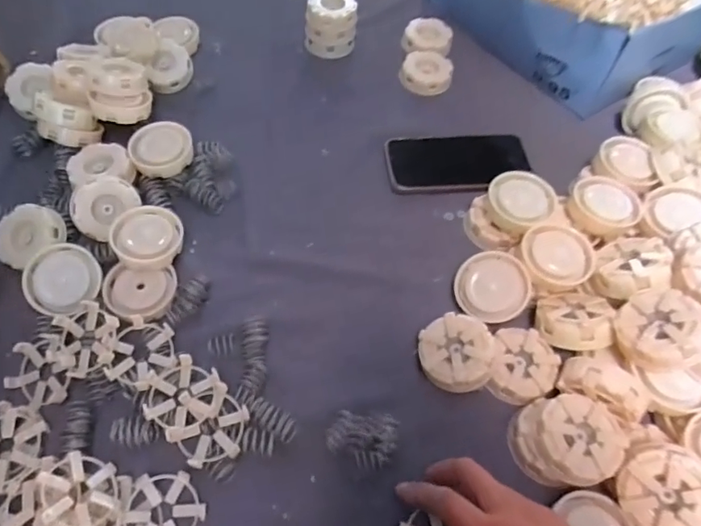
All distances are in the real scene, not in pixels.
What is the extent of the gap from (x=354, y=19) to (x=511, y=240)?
36.4 cm

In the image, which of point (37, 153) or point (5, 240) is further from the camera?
point (37, 153)

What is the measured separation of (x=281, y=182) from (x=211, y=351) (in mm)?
211

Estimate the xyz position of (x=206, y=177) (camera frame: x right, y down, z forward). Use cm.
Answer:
(-16.0, -9.5, 55.9)

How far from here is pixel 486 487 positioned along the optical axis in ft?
1.224

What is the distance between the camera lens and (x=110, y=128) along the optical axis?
0.585m

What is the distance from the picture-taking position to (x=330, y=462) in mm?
434

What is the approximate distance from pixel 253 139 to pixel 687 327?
467mm

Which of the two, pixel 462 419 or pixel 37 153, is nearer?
pixel 462 419

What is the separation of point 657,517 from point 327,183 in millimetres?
414

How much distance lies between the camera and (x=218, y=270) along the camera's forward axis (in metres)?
0.509

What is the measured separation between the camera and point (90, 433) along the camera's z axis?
41.8cm

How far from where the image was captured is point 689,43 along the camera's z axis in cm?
70.6

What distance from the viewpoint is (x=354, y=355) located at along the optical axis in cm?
48.6

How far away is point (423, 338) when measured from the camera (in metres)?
0.468

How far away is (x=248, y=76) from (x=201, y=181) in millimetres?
198

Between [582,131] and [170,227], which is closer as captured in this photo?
[170,227]

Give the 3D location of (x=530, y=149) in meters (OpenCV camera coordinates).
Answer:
(0.219, -0.139, 0.646)

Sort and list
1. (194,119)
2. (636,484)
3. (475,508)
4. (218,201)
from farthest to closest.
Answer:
(194,119) → (218,201) → (636,484) → (475,508)

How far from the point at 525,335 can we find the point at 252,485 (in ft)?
0.903

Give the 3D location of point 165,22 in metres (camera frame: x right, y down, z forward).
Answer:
(-0.251, -0.326, 0.681)

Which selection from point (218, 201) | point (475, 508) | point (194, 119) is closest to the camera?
point (475, 508)

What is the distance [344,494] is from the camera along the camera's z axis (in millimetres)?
421
